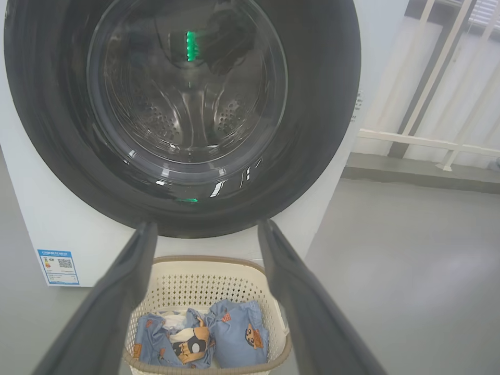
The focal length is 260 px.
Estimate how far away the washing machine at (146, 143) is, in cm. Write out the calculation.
True size ≈ 59.1 cm
Edge pixels: (0, 143), (353, 143)
Size in the image = 353 − 0 = 353 px
Depth = focal length × true size / size in the image = 260 × 59.1 / 353 = 43.5 cm
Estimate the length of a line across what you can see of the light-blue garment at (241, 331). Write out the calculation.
True size ≈ 10.2 cm
Edge pixels: (214, 338), (263, 327)
Size in the image = √((263 − 214)² + (338 − 327)²) = 50 px
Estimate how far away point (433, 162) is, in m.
1.617
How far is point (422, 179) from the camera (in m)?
1.430
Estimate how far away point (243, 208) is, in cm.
45.3
